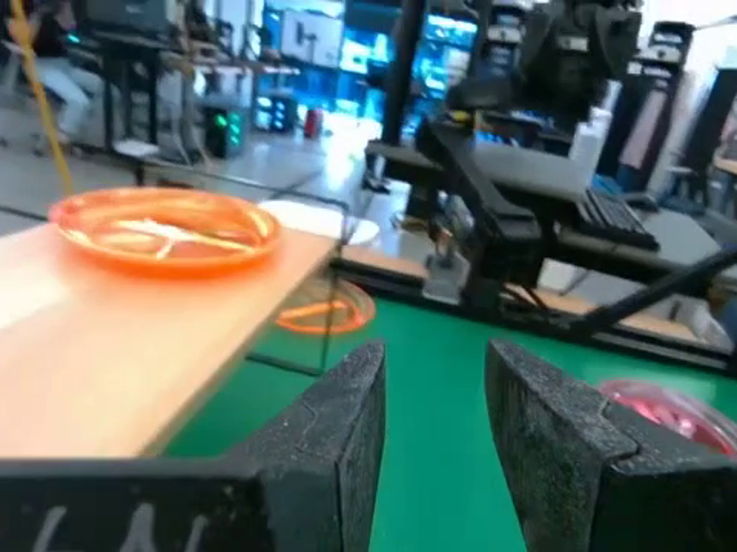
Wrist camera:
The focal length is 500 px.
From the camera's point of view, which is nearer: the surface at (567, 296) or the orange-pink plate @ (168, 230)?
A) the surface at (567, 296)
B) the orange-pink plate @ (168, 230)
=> B
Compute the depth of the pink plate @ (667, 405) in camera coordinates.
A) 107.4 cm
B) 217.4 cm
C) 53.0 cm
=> C
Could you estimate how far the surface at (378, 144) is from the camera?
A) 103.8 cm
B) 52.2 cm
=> A
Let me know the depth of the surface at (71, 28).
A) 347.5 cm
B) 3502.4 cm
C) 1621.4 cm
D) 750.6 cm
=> A
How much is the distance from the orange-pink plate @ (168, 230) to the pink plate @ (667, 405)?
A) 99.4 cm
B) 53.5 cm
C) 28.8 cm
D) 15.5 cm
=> B
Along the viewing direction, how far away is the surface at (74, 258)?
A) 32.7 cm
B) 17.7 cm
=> A
